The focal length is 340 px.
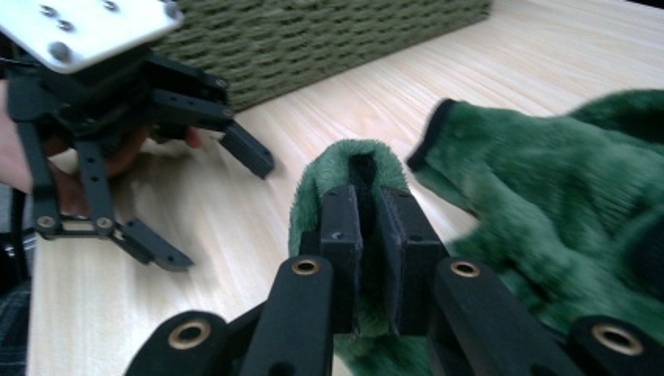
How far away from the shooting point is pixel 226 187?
0.243 m

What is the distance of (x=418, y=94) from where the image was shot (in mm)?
295

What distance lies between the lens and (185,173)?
0.259 m

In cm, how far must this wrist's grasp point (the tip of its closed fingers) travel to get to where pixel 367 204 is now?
0.8

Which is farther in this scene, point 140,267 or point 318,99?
point 318,99

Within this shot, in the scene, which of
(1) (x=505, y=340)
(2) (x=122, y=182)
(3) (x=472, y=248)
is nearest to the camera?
(1) (x=505, y=340)

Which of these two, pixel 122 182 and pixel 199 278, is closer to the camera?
pixel 199 278

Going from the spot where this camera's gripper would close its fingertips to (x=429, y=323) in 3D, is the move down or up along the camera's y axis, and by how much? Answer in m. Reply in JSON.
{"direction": "down", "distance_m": 0.023}

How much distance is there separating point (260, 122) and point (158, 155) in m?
0.087

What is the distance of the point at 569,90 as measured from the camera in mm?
278

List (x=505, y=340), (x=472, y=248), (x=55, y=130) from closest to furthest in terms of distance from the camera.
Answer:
(x=505, y=340) < (x=472, y=248) < (x=55, y=130)

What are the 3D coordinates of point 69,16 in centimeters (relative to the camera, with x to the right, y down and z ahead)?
(-10.9, -7.1, 14.1)

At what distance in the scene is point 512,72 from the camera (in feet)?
0.997

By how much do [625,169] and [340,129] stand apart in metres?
0.179

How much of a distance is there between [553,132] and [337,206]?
0.138m

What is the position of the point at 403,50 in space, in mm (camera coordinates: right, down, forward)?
(74, -142, 352)

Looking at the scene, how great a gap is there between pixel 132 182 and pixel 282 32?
0.167 meters

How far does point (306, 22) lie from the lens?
0.282 m

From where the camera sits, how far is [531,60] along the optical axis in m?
0.314

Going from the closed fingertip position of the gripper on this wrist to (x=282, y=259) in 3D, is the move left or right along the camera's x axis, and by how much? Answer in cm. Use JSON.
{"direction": "left", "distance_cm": 3.7}

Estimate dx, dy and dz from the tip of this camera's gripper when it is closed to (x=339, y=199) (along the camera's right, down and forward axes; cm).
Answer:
(-0.7, -0.3, -1.6)

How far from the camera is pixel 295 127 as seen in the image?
0.924 ft

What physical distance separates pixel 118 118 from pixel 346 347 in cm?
16.7

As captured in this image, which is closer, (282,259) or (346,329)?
(346,329)

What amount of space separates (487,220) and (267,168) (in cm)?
14.4

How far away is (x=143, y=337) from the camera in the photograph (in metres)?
0.174

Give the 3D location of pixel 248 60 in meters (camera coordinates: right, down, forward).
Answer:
(-0.068, -0.104, 0.277)
